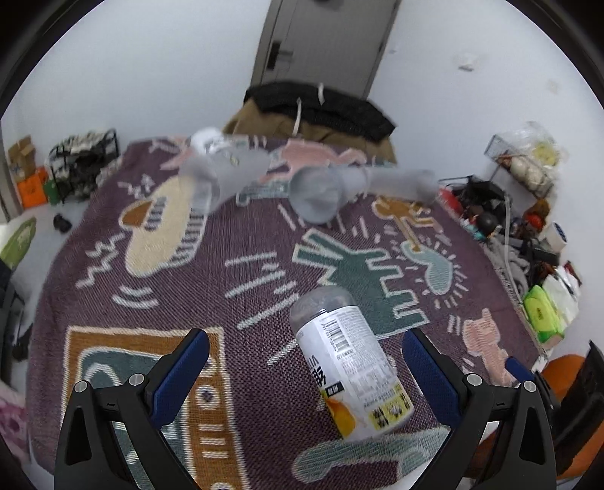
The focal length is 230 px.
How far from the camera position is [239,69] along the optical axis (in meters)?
1.09

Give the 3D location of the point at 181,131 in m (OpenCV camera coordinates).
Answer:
(-0.882, -0.939, 1.309)

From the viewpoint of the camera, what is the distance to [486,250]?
1.378 feet

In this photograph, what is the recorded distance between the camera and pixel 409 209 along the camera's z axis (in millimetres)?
457

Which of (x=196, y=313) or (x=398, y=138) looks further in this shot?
(x=398, y=138)

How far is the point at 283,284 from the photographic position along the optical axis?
25.6 centimetres

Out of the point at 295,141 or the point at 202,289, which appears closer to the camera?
the point at 202,289

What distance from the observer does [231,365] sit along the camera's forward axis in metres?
0.18

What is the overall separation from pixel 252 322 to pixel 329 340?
8.5 cm

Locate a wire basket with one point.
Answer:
(524,166)

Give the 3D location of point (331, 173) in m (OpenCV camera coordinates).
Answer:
(0.036, -0.116, 0.290)

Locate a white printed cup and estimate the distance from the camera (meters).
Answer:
[349, 367], 0.149 meters

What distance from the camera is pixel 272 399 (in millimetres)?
170

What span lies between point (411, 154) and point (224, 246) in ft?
4.17

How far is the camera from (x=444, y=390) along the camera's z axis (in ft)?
0.21

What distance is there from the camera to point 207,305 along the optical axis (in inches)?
8.46

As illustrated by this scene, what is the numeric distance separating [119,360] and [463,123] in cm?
131.8

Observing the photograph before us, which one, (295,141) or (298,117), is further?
(298,117)

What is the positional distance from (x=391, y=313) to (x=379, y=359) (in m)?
0.12
